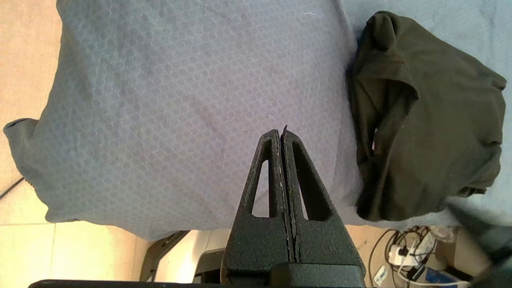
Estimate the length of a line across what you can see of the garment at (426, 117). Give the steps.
True size ~ 24.9 cm
Opposite edges: (426, 29), (426, 213)
Size in the image = 213 - 29 = 184 px
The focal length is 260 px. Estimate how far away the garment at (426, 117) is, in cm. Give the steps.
Depth = focal length * true size / size in the image = 260 * 24.9 / 184 = 35.2 cm
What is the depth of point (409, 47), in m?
0.319
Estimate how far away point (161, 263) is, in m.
0.557
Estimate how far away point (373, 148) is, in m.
0.299
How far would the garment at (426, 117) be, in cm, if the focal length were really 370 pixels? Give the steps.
Depth = focal length * true size / size in the image = 370 * 24.9 / 184 = 50.1 cm
